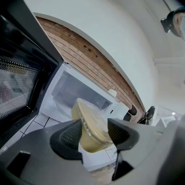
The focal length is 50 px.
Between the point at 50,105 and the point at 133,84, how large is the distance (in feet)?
3.515

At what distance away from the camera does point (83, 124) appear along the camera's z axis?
0.311 ft

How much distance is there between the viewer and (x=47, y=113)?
0.624ft

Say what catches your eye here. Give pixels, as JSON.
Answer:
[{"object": "container", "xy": [89, 126]}]

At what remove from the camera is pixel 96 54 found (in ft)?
2.035

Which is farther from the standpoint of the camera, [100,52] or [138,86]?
[138,86]

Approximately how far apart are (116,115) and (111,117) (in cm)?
3.3

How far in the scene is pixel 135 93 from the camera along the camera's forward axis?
100.0 centimetres

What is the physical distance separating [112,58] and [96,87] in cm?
57.4

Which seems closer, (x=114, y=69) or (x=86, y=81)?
(x=86, y=81)

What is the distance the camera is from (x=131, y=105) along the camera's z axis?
44.84 inches

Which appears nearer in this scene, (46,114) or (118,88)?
(46,114)

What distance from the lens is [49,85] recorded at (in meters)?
0.162

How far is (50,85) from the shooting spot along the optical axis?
0.164 meters

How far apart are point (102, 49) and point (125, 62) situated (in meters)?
0.361

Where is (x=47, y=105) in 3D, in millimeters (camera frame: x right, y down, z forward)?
(-191, 53, 189)

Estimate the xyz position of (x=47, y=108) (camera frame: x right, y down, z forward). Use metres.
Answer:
(-0.193, 0.070, 0.193)

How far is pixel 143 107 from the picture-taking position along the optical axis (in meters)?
1.278
